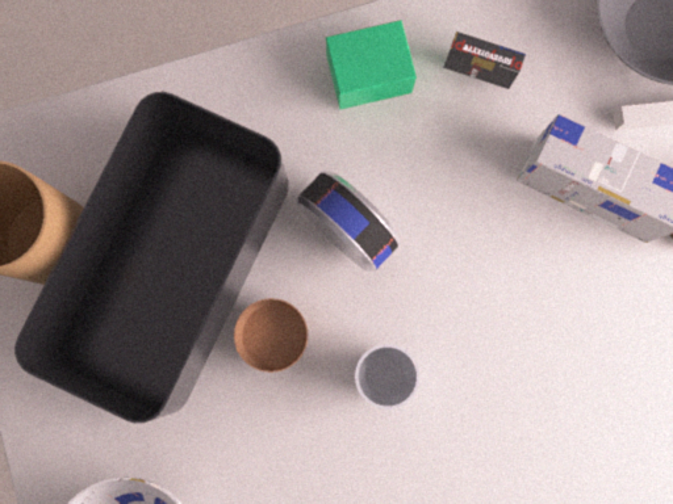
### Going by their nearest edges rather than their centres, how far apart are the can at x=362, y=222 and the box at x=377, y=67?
0.066 metres.

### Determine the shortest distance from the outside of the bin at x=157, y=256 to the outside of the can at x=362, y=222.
0.015 metres.

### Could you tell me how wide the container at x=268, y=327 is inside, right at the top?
0.057 metres.

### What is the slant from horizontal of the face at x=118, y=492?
59°.

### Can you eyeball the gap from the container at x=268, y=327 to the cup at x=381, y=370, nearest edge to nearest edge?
0.043 metres.

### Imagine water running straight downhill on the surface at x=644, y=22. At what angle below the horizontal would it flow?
0°.

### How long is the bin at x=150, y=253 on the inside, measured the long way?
0.226 metres.

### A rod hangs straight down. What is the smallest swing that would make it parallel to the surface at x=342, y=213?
86°.

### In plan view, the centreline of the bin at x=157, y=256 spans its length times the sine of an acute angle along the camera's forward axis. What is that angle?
65°.

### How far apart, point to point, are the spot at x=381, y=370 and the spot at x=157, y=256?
0.210 metres.

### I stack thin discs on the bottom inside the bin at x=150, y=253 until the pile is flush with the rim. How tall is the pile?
0.087 metres.

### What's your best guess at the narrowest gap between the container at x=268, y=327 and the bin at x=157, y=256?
0.012 metres.

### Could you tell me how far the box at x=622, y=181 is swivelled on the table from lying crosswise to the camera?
26°.

